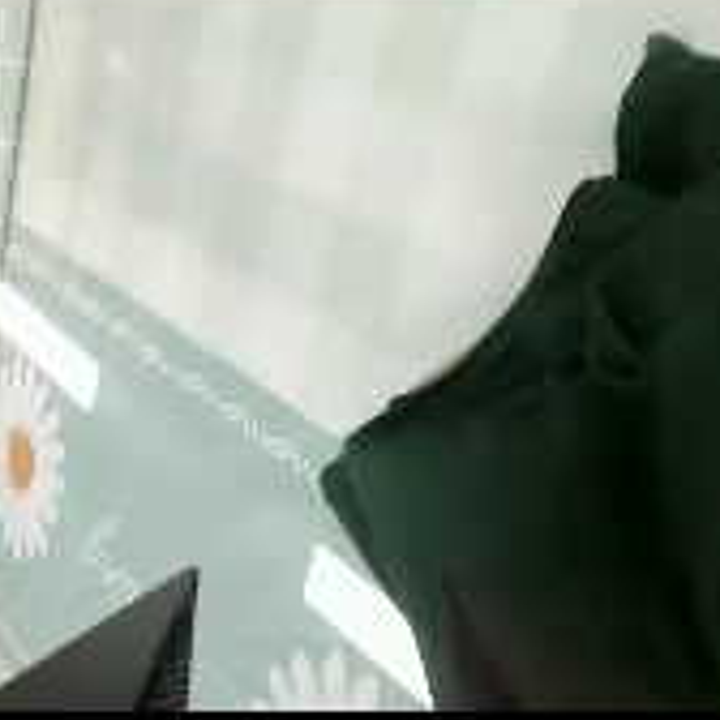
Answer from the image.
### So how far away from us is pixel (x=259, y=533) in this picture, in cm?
roughly 41.5 cm

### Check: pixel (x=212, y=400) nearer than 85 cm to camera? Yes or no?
yes

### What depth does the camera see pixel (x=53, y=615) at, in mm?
roughly 581 mm

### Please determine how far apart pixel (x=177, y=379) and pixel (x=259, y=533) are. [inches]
roughly 3.7 in

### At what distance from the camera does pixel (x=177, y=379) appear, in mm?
roughly 468 mm

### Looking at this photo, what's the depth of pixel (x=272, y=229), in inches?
roughly 16.1 in

